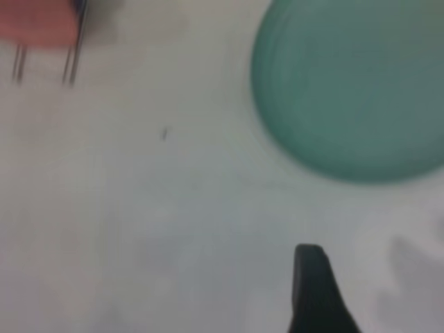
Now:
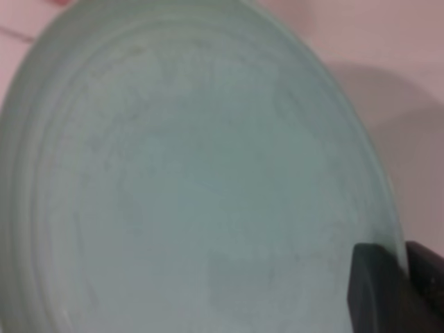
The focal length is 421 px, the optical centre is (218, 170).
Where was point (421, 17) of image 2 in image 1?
[236, 26]
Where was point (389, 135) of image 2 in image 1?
[233, 88]
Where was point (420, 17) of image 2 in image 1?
[236, 26]
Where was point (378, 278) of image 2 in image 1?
on the gripper
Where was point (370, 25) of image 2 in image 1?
[211, 34]
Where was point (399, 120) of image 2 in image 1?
[236, 79]
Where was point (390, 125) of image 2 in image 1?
[232, 83]
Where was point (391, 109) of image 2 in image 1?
[231, 75]
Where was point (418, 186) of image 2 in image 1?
[252, 109]
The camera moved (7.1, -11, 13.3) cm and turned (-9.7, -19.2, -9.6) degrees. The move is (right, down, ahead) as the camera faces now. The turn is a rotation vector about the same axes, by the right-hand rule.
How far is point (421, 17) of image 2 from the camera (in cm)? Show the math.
Same point in image 1: (236, 26)
Lens distortion: small
Corrected for the turn = (236, 26) rotated by (9.7, 19.2, 9.6) degrees = (428, -58)
Shift in y = -58 - 17 = -75 px
Pixels from centre = -58 - 170 = -228 px
Depth = (focal length · move down - pixels from centre · move ahead) / shift = (421 · (-11) - (-228) · 13.3) / (-75) = (-4631 - (-3032.4)) / (-75) = -1598.6 / (-75) = 21.3 cm
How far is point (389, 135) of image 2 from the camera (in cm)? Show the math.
Same point in image 1: (233, 88)
Lens distortion: small
Corrected for the turn = (233, 88) rotated by (9.7, 19.2, 9.6) degrees = (409, 18)
Shift in y = 18 - 135 = -117 px
Pixels from centre = 18 - 170 = -152 px
Depth = (focal length · move down - pixels from centre · move ahead) / shift = (421 · (-11) - (-152) · 13.3) / (-117) = (-4631 - (-2021.6)) / (-117) = -2609.4 / (-117) = 22.3 cm
